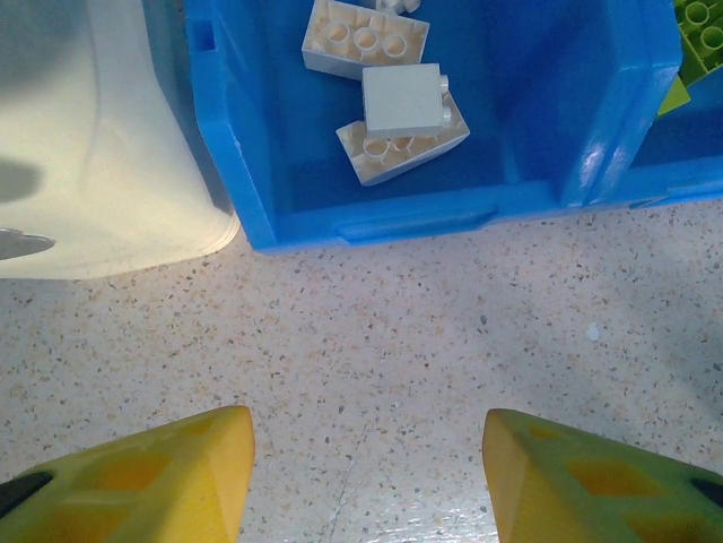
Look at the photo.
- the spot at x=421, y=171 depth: 252 mm
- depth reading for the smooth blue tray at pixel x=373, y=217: 198 mm
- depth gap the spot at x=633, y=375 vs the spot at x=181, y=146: 84 mm
